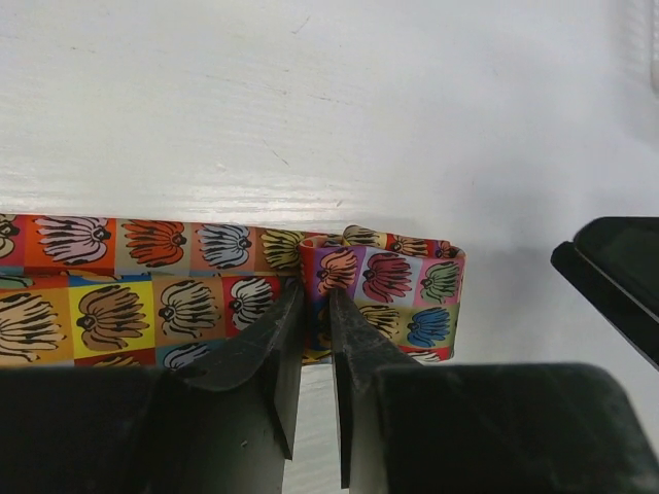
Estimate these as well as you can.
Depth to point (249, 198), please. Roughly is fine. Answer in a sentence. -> I'd estimate 6 inches.
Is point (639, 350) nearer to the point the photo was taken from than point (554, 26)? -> yes
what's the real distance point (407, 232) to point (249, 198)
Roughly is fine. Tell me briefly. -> Best guess: 3 inches.
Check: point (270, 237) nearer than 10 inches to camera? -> yes
